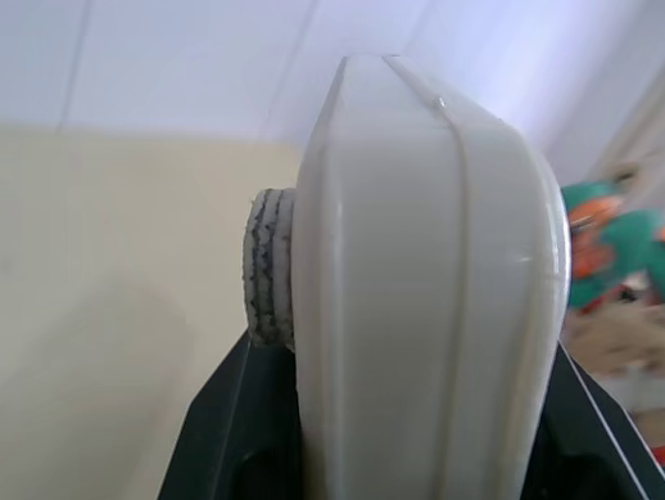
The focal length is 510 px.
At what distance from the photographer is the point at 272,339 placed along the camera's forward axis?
6.5cm

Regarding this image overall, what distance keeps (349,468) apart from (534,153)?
0.145ft

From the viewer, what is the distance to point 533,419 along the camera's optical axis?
56 millimetres

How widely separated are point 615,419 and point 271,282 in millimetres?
46

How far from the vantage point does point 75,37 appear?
17.60 inches

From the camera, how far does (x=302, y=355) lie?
2.31 inches

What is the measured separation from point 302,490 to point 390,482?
1.2cm

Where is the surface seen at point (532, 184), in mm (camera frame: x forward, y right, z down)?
(59, 23, -8)

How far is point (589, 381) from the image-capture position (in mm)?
67

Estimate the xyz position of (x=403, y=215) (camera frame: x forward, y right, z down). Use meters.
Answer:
(0.057, 0.008, -0.004)

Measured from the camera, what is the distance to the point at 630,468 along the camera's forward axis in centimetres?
5.4

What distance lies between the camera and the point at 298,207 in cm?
6.1

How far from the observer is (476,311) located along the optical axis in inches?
2.19

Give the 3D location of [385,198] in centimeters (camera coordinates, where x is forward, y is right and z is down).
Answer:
(5.8, 0.6, -0.6)

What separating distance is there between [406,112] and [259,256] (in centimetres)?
2.8

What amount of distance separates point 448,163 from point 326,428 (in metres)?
0.03

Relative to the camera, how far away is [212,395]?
0.07 metres

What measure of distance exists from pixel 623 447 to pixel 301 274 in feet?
0.14
